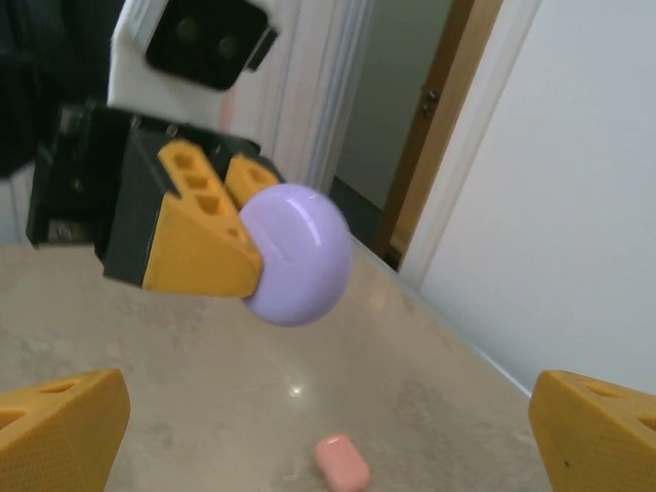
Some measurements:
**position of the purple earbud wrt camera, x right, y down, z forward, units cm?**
[-0.9, -0.5, 13.0]

